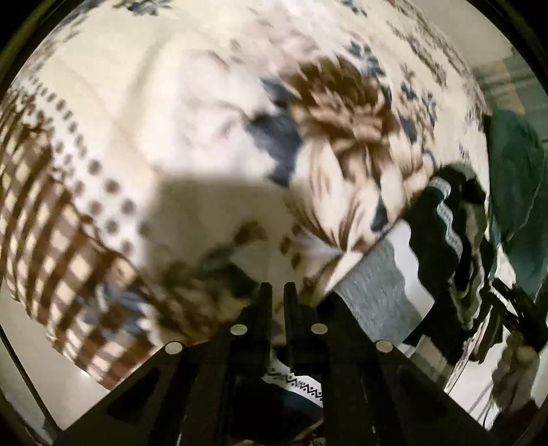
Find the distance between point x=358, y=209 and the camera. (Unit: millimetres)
Point x=358, y=209 sits about 211 millimetres away.
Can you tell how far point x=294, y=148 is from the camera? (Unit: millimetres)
Point x=294, y=148 sits about 183 millimetres away.
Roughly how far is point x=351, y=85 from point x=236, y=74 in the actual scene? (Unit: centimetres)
Looks like 15.5 centimetres.
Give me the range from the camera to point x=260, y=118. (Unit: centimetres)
Roughly 17.0 centimetres from the viewpoint.
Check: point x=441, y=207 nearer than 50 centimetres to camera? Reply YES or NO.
YES
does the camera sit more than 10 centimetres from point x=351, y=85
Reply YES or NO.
YES
